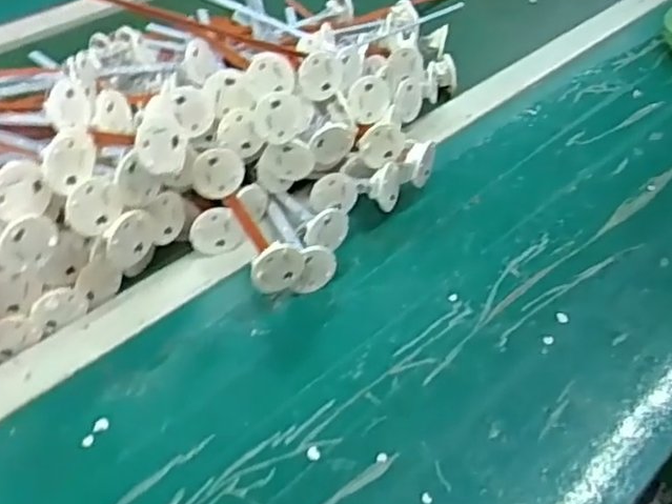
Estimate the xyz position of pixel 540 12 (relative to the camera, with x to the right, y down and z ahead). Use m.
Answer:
(0.236, -0.277, 0.827)

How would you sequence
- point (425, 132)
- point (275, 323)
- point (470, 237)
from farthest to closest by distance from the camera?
point (425, 132), point (470, 237), point (275, 323)

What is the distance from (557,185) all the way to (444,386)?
23.3 centimetres

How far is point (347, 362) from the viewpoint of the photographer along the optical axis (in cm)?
48.6

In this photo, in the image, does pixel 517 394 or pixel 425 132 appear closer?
pixel 517 394

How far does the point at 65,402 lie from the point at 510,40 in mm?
585

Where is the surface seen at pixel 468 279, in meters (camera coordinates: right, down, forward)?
(0.099, 0.020, 0.538)

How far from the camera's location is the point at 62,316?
0.501 meters

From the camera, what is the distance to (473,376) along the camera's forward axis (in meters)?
0.482

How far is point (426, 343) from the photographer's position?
0.498 metres

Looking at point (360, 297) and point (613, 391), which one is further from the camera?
point (360, 297)

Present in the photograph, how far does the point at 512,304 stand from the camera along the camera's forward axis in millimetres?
522

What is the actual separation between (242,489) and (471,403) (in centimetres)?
15.5

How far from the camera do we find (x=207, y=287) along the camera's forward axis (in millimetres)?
525

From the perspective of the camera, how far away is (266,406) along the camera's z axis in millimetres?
461

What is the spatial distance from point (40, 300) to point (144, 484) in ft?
0.484

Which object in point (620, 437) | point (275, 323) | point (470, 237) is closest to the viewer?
point (620, 437)

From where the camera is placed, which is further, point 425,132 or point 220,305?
point 425,132

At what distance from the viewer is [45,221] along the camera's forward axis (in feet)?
1.459

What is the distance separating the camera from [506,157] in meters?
0.637

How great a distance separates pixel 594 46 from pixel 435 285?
0.384 m

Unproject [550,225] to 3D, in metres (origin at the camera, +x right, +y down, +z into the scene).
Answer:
(0.172, -0.021, 0.577)

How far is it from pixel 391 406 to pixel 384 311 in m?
0.075
